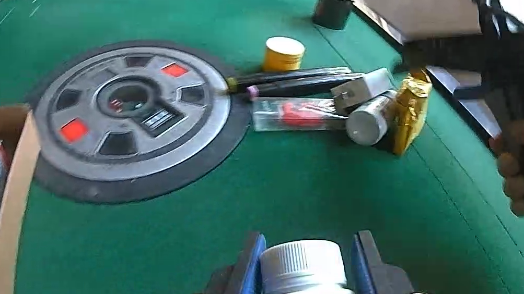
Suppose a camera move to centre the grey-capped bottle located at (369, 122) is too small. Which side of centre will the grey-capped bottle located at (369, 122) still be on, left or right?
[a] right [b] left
[a] right
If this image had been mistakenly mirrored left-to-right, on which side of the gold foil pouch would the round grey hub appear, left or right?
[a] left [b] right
[b] right
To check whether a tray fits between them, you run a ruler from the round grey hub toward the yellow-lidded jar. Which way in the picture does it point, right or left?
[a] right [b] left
[a] right
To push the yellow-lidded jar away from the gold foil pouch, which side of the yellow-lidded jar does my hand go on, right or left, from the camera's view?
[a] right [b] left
[a] right
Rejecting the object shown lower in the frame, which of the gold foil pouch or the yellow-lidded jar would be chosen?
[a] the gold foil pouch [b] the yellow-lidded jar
[b] the yellow-lidded jar
